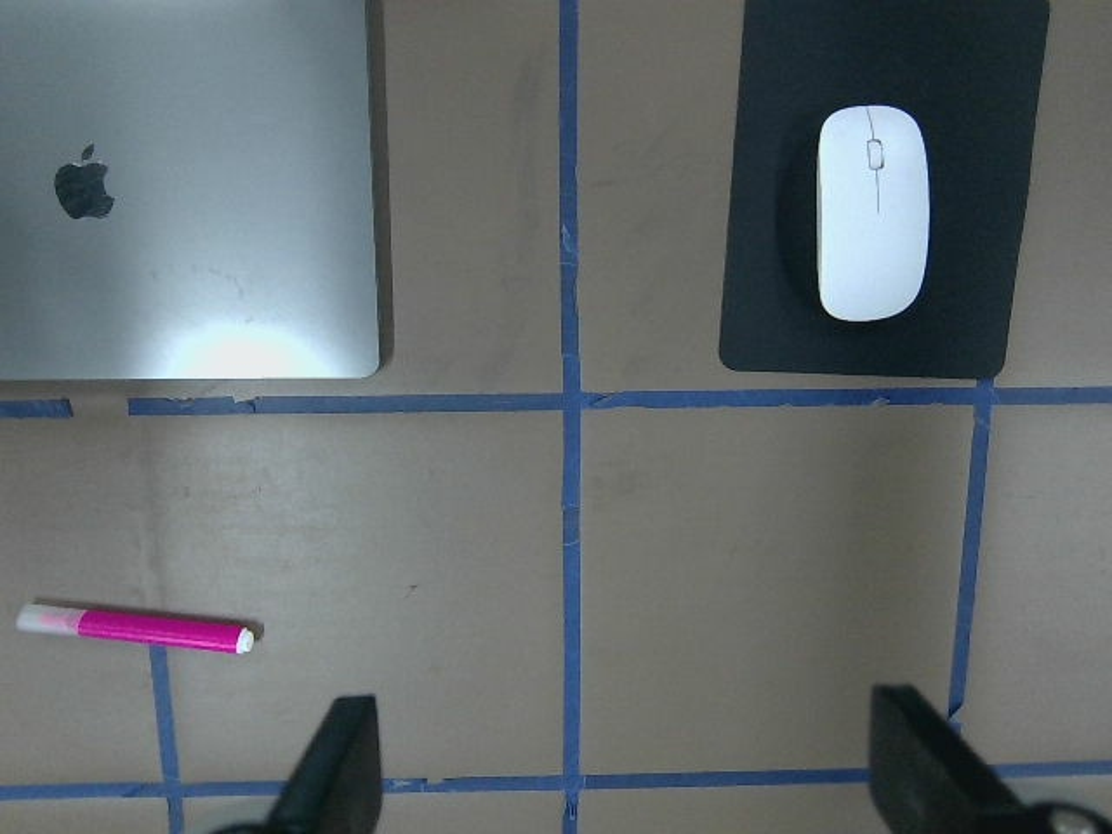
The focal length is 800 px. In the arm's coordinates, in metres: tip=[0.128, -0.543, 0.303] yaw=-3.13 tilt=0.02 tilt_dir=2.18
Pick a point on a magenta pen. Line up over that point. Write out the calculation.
Magenta pen: pixel (179, 633)
Spot straight below the gripper: (575, 458)
Offset right in the image ~ -0.233 m
Offset up in the image ~ -0.097 m
Image right, in the arm's axes = (cos(yaw), sin(yaw)) = (cos(-3.13), sin(-3.13)) = (-1.000, -0.012)
Image up, in the arm's axes = (-sin(yaw), cos(yaw)) = (0.012, -1.000)
Move = offset right * image right + offset up * image up = -0.233 * (-1.000, -0.012) + (-0.097) * (0.012, -1.000) = (0.232, 0.100) m
New position = tip + move = (0.128, -0.543) + (0.232, 0.100) = (0.360, -0.443) m
Distance to move = sqrt(0.232**2 + 0.100**2) = 0.253 m
Lined up before the move (within 0.02 m)? 0.253 >= 0.02, so no
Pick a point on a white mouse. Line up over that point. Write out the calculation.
White mouse: pixel (874, 190)
Spot straight below the gripper: (575, 458)
Offset right in the image ~ 0.156 m
Offset up in the image ~ 0.144 m
Image right, in the arm's axes = (cos(yaw), sin(yaw)) = (cos(-3.13), sin(-3.13)) = (-1.000, -0.012)
Image up, in the arm's axes = (-sin(yaw), cos(yaw)) = (0.012, -1.000)
Move = offset right * image right + offset up * image up = 0.156 * (-1.000, -0.012) + 0.144 * (0.012, -1.000) = (-0.154, -0.146) m
New position = tip + move = (0.128, -0.543) + (-0.154, -0.146) = (-0.026, -0.689) m
Distance to move = sqrt((-0.154)**2 + (-0.146)**2) = 0.212 m
Lined up before the move (within 0.02 m)? 0.212 >= 0.02, so no
